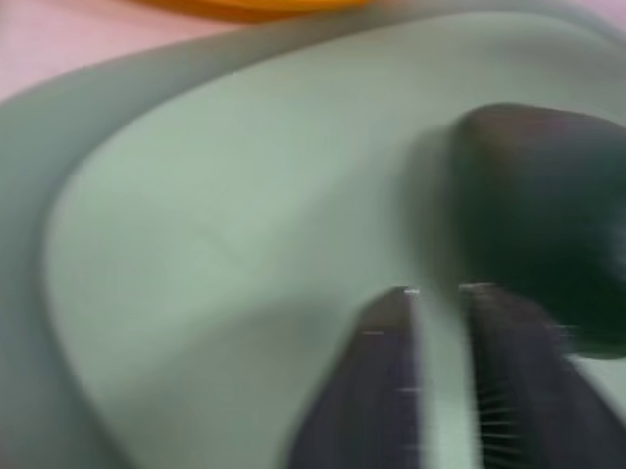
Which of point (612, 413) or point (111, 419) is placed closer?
point (612, 413)

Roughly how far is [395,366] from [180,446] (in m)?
0.06

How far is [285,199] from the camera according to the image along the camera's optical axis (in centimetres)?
17.0

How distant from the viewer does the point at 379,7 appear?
25.1cm

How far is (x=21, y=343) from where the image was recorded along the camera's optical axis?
0.13 meters

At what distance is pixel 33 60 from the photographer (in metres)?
0.18

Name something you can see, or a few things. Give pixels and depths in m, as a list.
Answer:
- avocado (587, 243): 0.137 m
- pale green tray (197, 233): 0.154 m

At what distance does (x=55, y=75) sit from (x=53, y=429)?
10.5 cm

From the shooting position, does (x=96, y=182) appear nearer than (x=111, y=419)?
No

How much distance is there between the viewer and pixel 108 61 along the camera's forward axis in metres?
0.19

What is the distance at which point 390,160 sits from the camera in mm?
191

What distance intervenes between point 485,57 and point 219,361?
17.9cm

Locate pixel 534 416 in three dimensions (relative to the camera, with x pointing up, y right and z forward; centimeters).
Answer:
(-2.0, 2.4, 6.5)

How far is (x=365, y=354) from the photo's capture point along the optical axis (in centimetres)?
7.7

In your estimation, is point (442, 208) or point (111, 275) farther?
point (442, 208)

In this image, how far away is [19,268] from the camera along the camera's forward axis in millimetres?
138

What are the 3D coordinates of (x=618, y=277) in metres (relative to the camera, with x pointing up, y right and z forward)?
(-0.010, 0.070, 0.135)

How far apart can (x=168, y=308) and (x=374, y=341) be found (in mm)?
71
